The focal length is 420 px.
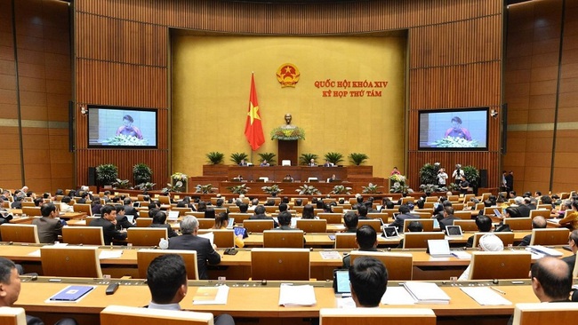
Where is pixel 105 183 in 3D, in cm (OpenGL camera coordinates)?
(-646, -74, -1472)

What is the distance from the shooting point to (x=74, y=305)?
254 centimetres

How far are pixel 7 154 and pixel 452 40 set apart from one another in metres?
16.7

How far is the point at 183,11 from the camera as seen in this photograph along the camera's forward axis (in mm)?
16547

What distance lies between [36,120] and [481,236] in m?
16.0

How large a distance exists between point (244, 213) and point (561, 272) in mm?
5611

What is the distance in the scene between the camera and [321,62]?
1748 centimetres

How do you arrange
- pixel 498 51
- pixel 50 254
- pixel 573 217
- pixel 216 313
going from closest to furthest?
pixel 216 313 < pixel 50 254 < pixel 573 217 < pixel 498 51

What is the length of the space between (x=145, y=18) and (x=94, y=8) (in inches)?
69.6

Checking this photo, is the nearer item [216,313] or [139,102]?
[216,313]

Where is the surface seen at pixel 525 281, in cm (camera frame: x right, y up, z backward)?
(172, -87, -306)

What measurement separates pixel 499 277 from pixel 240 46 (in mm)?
15697

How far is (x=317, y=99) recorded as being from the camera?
57.6 feet

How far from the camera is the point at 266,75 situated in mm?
17547

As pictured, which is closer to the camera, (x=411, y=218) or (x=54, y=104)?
(x=411, y=218)

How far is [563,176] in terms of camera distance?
14906mm

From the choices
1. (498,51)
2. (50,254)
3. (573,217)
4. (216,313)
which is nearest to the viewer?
(216,313)

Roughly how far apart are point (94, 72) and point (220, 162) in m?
5.60

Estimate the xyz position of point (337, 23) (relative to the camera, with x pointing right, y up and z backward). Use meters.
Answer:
(1.99, 5.71, -17.16)

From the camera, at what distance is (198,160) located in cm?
1753

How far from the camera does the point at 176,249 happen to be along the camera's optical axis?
368cm

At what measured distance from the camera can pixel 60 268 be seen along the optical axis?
11.1 ft

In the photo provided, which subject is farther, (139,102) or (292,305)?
(139,102)
